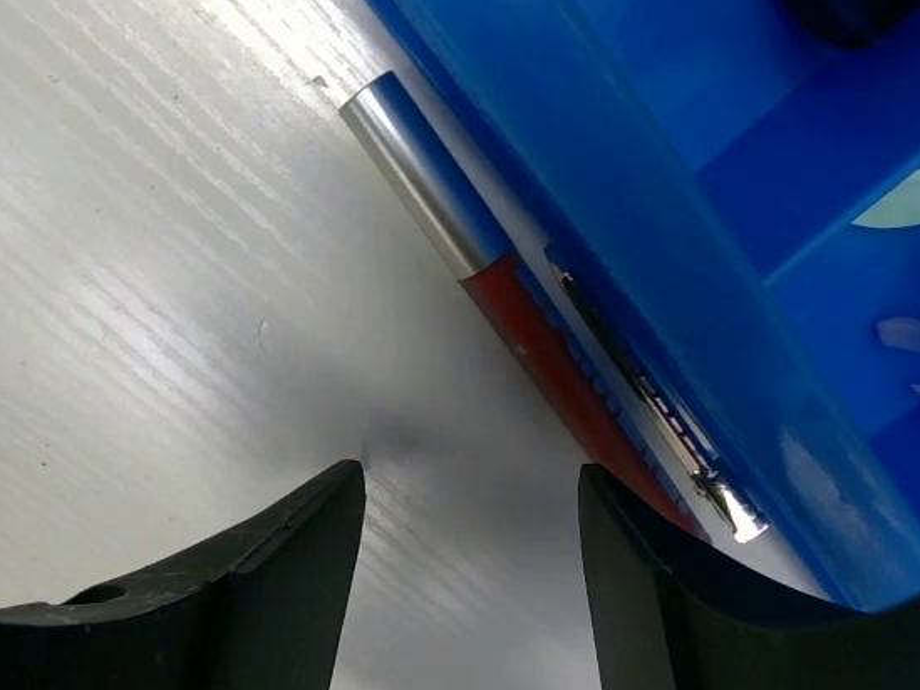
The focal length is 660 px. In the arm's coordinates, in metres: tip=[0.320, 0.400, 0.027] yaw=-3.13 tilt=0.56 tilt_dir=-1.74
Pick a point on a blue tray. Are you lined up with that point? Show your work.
Blue tray: at (697, 149)
Where the gripper would land: (465, 460)
Error right in the picture ~ 0.048 m
Error up in the picture ~ 0.070 m
Picture right, in the arm's axes = (cos(yaw), sin(yaw)) = (cos(-3.13), sin(-3.13)) = (-1.000, -0.012)
Picture up, in the arm's axes = (-sin(yaw), cos(yaw)) = (0.012, -1.000)
Move = error right * picture right + error up * picture up = 0.048 * (-1.000, -0.012) + 0.070 * (0.012, -1.000) = (-0.047, -0.071) m
Goal = tip + move = (0.320, 0.400) + (-0.047, -0.071) = (0.273, 0.329) m
Length of the move = sqrt((-0.047)**2 + (-0.071)**2) = 0.085 m
Lined up (within 0.02 m)? 0.085 >= 0.02, so no
